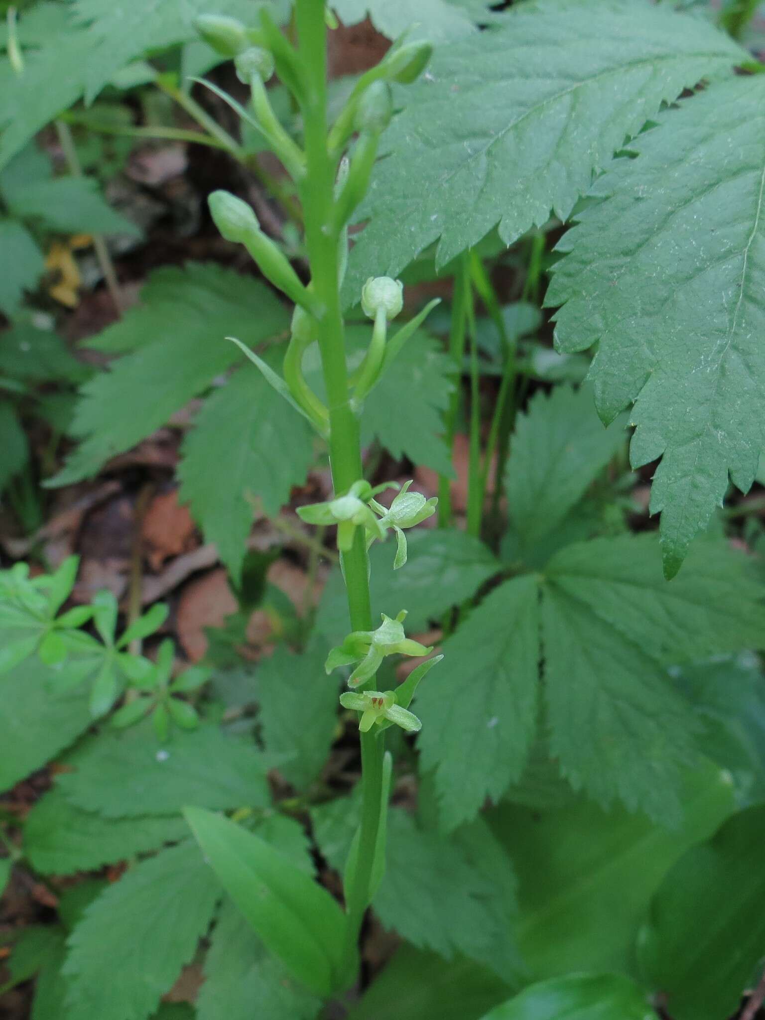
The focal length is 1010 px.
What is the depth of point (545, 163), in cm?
21.1
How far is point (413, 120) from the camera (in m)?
0.219
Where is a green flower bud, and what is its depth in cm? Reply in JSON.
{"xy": [258, 246], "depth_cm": 16.0}
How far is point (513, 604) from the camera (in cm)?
26.0
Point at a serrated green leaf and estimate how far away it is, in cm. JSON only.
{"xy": [482, 701], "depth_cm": 24.4}
